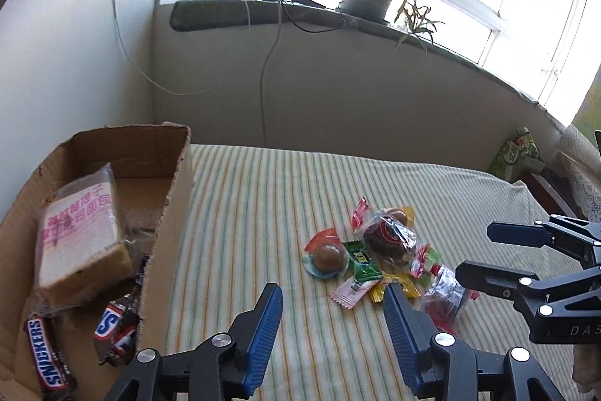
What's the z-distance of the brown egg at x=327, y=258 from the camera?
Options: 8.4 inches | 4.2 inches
8.4 inches
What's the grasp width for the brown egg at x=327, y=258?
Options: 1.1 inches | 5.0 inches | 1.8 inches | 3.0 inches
1.1 inches
